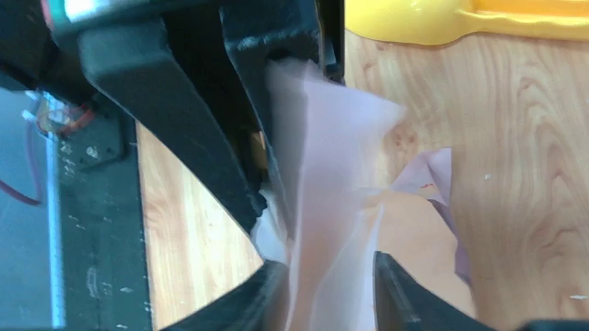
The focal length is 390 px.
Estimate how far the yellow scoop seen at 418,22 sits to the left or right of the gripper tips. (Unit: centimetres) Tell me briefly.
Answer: 7.1 centimeters to the right, approximately.
